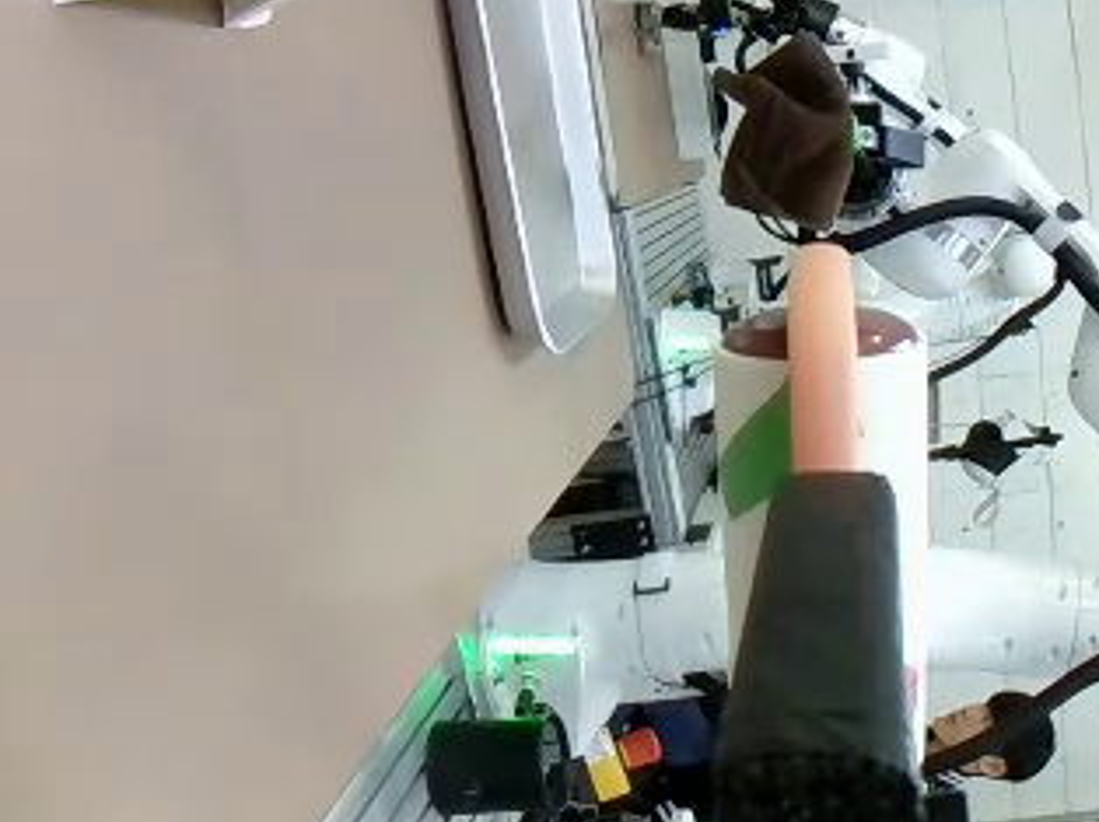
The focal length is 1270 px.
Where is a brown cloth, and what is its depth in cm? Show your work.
Location: (785, 166)
Edge pixels: (780, 51), (792, 222)
Size in the image = √((792 − 780)² + (222 − 51)²) = 171 px
Physical size ≈ 13.2 cm
Distance from the camera = focal length × physical size ÷ size in the image = 1270 × 13.2 ÷ 171 = 98.0 cm
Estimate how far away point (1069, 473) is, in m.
3.918
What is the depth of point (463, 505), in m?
0.735
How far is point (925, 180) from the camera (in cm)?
114.2
